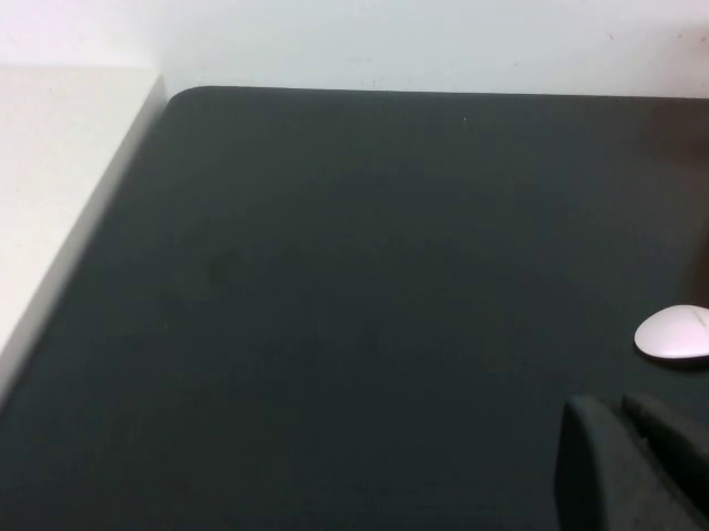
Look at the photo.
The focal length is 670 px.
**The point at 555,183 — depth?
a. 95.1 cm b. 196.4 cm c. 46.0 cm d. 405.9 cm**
c. 46.0 cm

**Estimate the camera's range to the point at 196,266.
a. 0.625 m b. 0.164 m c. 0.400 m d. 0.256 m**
c. 0.400 m

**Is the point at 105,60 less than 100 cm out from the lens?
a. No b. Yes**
b. Yes

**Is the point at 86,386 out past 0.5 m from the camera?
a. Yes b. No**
b. No

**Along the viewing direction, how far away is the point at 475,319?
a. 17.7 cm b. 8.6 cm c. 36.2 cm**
c. 36.2 cm

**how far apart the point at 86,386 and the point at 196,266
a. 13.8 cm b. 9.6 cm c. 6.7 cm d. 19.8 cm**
b. 9.6 cm

